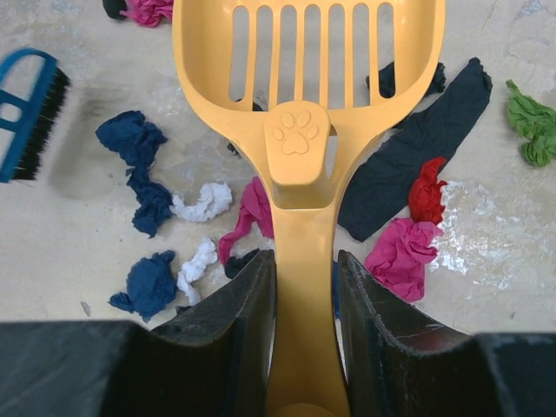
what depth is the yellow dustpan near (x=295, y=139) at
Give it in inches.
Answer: Its depth is about 4.3 inches.
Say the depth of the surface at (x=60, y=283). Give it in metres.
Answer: 0.344 metres.
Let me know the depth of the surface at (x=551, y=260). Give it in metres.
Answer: 0.276 metres from the camera.
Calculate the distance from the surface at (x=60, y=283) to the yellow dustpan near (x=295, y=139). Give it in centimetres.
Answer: 31.8 centimetres
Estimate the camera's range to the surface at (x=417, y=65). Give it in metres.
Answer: It's 0.139 metres away.
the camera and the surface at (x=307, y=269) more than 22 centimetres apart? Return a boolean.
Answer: false
